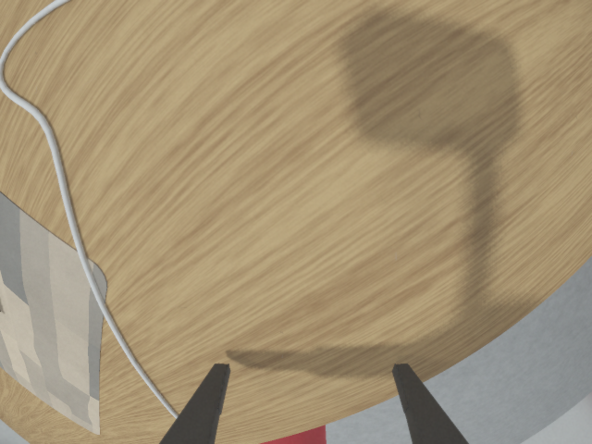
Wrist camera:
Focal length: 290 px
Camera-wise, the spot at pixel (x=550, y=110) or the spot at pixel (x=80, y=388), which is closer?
The spot at pixel (x=550, y=110)
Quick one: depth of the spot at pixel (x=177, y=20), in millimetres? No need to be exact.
Approximately 77 mm
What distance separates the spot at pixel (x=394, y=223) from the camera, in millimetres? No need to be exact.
Approximately 106 mm
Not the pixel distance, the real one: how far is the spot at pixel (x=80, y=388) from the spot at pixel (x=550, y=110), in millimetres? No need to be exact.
Approximately 362 mm
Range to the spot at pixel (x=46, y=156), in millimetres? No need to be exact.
Approximately 96 mm
